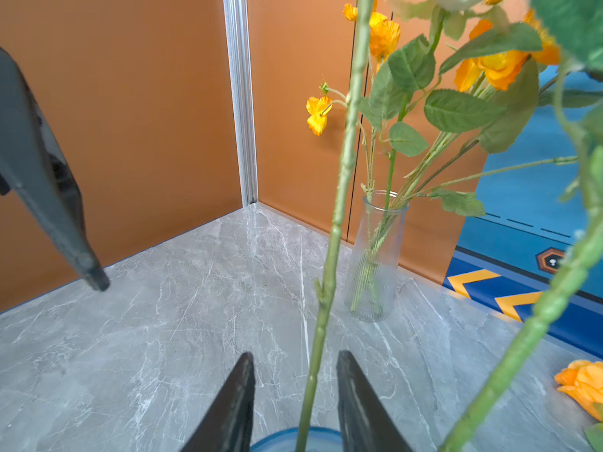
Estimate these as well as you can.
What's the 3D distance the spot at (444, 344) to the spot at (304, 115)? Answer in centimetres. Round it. 54 cm
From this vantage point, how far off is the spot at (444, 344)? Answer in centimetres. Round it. 42 cm
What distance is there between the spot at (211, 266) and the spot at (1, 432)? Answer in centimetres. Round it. 34 cm
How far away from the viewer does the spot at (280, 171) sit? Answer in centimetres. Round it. 76 cm
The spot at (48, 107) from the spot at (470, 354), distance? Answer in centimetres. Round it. 83 cm
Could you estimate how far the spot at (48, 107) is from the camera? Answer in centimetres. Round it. 45 cm
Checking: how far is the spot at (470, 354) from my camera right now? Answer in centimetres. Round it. 40 cm
